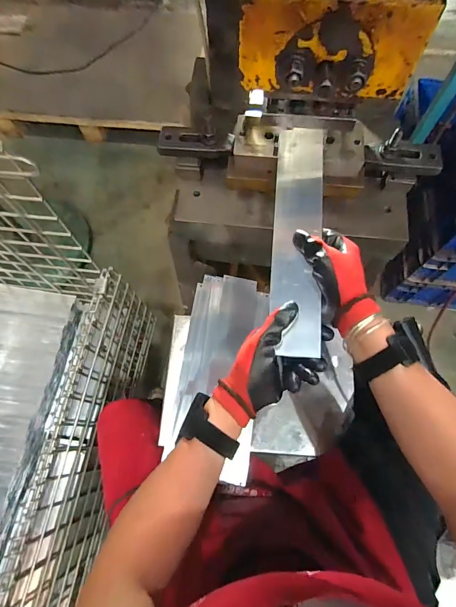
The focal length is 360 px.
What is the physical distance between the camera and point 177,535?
34.9cm

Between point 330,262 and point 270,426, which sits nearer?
point 330,262

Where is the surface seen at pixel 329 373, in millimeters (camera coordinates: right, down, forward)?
(175, 121, 615)

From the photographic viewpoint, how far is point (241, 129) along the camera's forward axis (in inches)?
21.08

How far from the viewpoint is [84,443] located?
0.765 m

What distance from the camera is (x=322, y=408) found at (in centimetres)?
60.0

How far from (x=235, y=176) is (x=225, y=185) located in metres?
0.022

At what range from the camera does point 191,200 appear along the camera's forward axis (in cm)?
56.8

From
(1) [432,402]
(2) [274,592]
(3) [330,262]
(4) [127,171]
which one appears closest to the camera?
(2) [274,592]

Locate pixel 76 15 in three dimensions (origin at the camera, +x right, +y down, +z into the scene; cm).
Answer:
(-67.0, -127.1, 156.8)

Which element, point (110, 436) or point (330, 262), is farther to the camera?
point (110, 436)

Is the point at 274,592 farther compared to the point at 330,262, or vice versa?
the point at 330,262

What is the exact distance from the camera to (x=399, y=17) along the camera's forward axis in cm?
30.3

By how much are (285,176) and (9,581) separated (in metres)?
0.758

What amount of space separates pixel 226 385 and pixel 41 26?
1859 millimetres

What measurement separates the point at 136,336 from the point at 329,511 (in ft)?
2.087

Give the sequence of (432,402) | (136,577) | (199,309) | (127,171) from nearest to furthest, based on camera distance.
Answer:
(136,577), (432,402), (199,309), (127,171)

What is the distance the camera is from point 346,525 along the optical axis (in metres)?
0.461

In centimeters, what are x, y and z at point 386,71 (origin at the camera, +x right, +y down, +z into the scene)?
(15.4, -22.7, 34.7)

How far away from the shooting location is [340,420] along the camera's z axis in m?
0.595

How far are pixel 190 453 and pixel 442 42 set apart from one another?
1.992 metres

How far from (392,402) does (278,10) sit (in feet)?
1.283

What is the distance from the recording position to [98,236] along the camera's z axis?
52.99 inches
